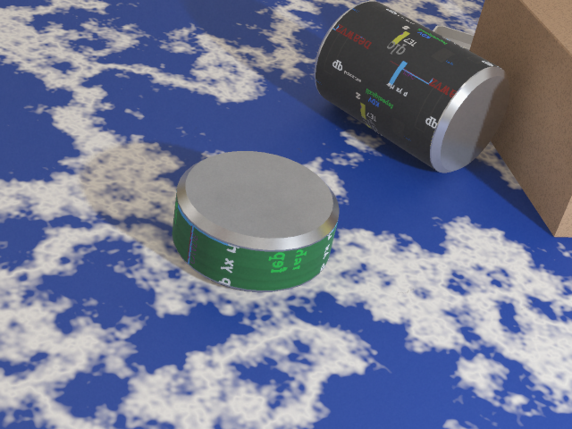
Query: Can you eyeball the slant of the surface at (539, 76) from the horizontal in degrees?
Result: 90°.
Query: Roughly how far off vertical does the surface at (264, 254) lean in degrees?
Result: 2°.
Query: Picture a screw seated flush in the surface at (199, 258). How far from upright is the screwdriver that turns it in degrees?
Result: 90°.
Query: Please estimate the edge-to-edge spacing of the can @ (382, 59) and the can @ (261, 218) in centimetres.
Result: 8.7 centimeters.
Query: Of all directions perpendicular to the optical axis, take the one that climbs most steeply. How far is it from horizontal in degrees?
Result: 54°.
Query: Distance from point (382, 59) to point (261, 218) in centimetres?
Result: 16.5 centimeters.
